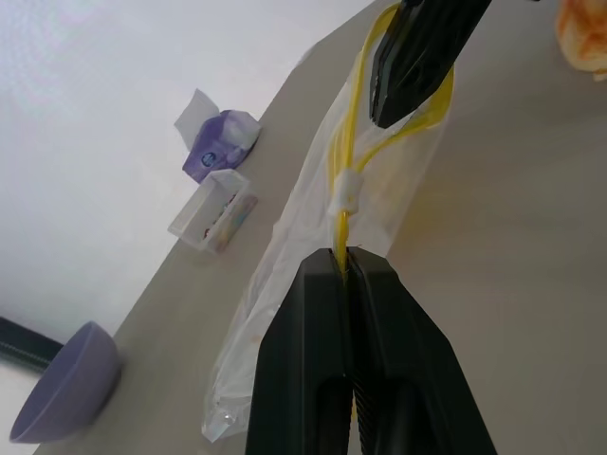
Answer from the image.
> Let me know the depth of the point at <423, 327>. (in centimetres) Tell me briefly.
The estimated depth of the point at <423, 327> from the camera is 6.7 centimetres.
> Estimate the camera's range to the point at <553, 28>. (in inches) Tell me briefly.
The estimated depth of the point at <553, 28> from the camera is 8.7 inches.
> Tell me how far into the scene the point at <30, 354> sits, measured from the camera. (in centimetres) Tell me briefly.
The range from the camera to the point at <30, 354> is 73.1 centimetres.
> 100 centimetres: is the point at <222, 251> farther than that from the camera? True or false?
False
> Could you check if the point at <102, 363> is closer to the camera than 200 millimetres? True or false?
False
